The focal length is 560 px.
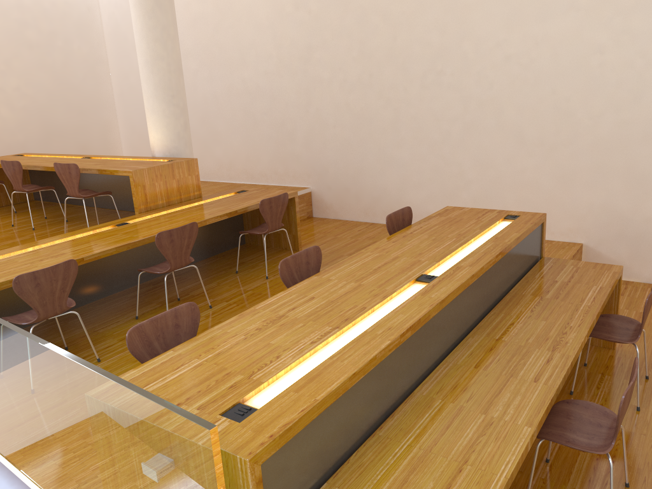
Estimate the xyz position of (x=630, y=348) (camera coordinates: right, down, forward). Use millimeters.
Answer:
(2129, 728, 3947)

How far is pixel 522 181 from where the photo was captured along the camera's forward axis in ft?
18.1

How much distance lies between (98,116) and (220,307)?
553 centimetres

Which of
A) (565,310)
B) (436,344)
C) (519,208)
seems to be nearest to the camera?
(436,344)

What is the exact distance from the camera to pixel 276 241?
5798mm

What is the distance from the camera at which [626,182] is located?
16.4 feet

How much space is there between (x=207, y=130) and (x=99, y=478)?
248 inches

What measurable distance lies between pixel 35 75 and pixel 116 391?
738 cm

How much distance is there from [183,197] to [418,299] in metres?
3.33

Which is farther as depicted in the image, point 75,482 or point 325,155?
point 325,155

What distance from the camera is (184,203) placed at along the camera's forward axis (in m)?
5.28

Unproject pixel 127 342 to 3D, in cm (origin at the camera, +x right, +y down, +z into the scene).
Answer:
(-80, 39, 227)

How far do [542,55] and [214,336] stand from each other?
4209mm

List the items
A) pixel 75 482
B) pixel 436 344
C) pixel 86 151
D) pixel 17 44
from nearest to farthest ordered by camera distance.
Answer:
pixel 75 482 < pixel 436 344 < pixel 17 44 < pixel 86 151

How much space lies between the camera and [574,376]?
3.41 meters

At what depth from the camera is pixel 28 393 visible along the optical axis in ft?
7.31

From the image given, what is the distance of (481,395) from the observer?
239cm

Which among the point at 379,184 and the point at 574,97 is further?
the point at 379,184

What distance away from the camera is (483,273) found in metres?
3.06

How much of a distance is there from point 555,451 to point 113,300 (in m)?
3.45

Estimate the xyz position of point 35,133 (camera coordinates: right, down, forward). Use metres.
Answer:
(-4.00, -1.53, 7.79)

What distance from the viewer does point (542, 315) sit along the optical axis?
3125 mm

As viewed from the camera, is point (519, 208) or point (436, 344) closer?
point (436, 344)
